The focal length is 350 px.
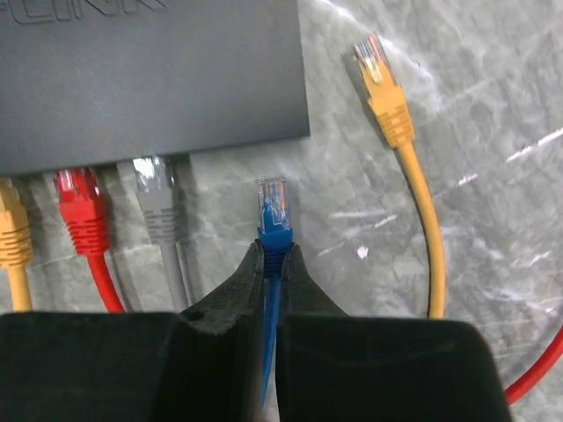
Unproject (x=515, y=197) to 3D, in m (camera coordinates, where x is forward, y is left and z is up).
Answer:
(0.158, -0.105, 0.005)

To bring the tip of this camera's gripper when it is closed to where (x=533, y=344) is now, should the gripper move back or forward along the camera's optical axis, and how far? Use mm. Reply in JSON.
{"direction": "forward", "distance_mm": 29}

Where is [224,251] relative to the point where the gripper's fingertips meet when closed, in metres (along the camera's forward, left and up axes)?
(0.001, 0.022, 0.000)

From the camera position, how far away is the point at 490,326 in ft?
0.567

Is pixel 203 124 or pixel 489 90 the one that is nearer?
pixel 203 124

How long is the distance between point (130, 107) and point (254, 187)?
0.056 m

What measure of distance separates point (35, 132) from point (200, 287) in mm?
85

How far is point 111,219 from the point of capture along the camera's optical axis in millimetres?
143

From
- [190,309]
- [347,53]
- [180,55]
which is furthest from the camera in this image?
[347,53]

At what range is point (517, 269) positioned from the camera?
0.548ft

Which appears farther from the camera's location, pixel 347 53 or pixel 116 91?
pixel 347 53

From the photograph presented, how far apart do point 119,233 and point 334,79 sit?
4.30 inches

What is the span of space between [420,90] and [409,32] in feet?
0.075

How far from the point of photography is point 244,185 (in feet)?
0.475

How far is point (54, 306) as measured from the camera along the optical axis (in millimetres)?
149

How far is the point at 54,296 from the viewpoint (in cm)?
14.8

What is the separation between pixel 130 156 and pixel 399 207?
11.0 cm

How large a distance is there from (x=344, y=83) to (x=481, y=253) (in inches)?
4.02

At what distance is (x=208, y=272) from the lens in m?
0.152

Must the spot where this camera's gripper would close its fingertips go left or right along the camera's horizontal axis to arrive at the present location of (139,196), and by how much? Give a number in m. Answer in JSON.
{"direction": "left", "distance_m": 0.048}

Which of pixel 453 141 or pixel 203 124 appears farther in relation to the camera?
pixel 453 141

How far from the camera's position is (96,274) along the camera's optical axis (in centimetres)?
13.5

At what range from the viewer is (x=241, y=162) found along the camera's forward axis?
0.143m

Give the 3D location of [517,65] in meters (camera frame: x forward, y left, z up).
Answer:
(0.144, -0.097, 0.061)

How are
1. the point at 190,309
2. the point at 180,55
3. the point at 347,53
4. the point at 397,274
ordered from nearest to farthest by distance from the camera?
the point at 190,309
the point at 180,55
the point at 347,53
the point at 397,274

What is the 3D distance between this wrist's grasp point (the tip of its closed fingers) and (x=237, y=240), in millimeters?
17

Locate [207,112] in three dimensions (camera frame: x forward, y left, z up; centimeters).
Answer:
(11.3, 2.6, 3.1)
